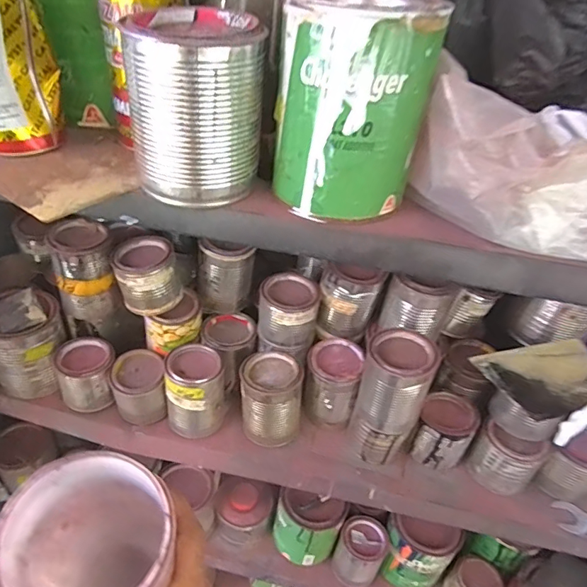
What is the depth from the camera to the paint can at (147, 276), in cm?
57.5
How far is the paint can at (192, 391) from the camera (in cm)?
60.1
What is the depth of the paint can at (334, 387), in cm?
60.5
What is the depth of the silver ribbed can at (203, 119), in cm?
35.3
